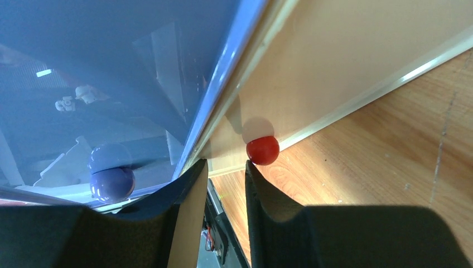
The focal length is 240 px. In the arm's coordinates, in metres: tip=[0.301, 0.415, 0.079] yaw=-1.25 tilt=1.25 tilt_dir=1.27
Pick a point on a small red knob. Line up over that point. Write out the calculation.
Small red knob: at (261, 147)
Where the gripper would land: (224, 164)
Offset right in the image: about 0.017 m
Offset up in the image: about 0.014 m
Image right, in the arm's axes = (cos(yaw), sin(yaw)) = (cos(-1.25), sin(-1.25)) = (0.315, -0.949)
Image up, in the arm's axes = (-sin(yaw), cos(yaw)) = (0.949, 0.315)
Move = offset right * image right + offset up * image up = 0.017 * (0.315, -0.949) + 0.014 * (0.949, 0.315) = (0.019, -0.012) m
Goal = tip + move = (0.301, 0.415) + (0.019, -0.012) = (0.320, 0.403) m
Length of the move = sqrt(0.019^2 + (-0.012)^2) = 0.022 m
Lined up to begin with (within 0.02 m)? 0.022 >= 0.02, so no
